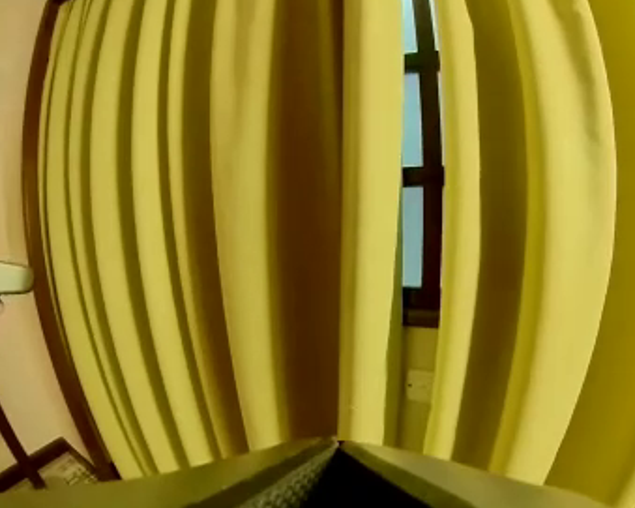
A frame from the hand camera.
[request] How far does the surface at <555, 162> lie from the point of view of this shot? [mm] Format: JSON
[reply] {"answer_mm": 310}
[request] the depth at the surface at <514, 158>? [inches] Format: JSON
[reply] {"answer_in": 14.2}
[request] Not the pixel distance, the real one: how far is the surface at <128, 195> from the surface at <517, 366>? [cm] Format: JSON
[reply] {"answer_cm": 88.0}
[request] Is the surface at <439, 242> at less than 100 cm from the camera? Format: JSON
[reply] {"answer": true}
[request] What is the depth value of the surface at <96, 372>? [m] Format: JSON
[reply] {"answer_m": 0.772}
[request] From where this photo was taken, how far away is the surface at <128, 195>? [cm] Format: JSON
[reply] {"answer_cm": 63.2}
